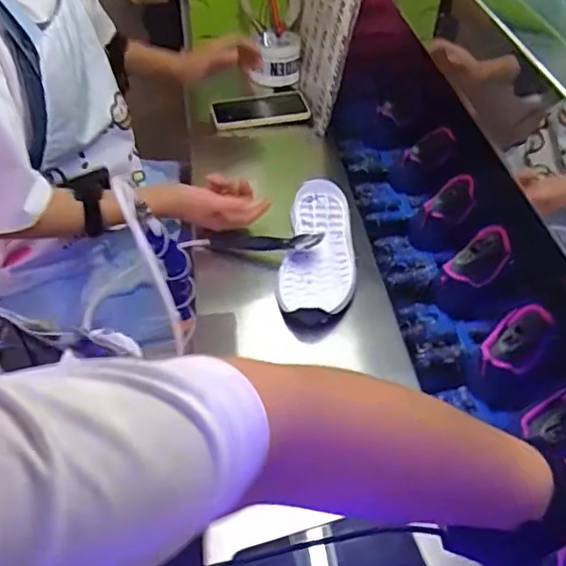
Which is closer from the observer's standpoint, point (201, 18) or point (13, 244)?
point (13, 244)

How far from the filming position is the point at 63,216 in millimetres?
739

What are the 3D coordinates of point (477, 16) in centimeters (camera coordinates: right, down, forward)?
(42.8, -58.1, 128.0)

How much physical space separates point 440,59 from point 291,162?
328 millimetres

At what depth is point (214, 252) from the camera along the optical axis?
0.811 m

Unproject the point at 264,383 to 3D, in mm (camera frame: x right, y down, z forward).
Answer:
(-10, 53, 302)

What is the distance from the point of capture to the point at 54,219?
2.409ft

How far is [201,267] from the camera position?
2.699 feet

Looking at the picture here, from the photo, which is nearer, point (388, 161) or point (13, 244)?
point (13, 244)

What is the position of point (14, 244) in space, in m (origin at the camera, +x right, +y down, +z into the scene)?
(-0.372, -0.052, 0.830)

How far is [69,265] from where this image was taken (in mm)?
859

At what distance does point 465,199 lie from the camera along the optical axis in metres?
0.875

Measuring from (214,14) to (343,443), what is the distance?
3.802ft

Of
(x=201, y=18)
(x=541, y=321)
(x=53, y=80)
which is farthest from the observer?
(x=201, y=18)

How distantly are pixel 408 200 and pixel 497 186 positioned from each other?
151mm

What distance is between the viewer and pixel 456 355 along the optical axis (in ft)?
2.393

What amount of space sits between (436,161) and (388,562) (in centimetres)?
65.1

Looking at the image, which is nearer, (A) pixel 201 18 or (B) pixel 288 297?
(B) pixel 288 297

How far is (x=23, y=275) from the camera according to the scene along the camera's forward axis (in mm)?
856

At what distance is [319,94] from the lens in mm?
1082

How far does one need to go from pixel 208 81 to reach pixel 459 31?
60.9cm

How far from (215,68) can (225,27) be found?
0.275 m

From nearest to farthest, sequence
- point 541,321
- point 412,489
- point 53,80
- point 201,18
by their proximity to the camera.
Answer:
point 412,489, point 541,321, point 53,80, point 201,18
